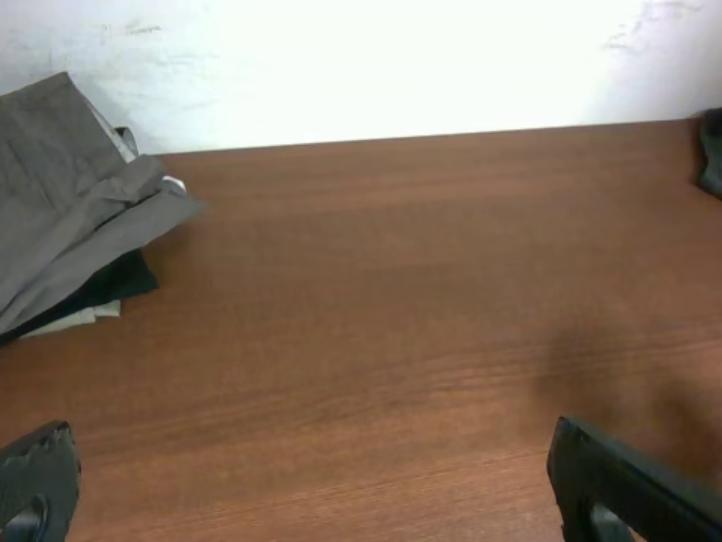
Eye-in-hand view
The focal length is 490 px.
Q: Give me the range from the camera to the point at <689, 259>. (Unit: cm) Don't use digits.
A: Sixty-six centimetres
Q: camera to the point at <136, 407> distance pls
(Unit: cm) Don't use digits.
A: Forty-two centimetres
Q: If you measured straight from the point at <453, 219> to the point at <268, 39> with a ruler, what would you get (cm)? Don't use digits.
A: Thirty-two centimetres
Q: What depth does the camera see the point at <203, 169> at (cm)? Don't use digits.
A: Sixty-four centimetres
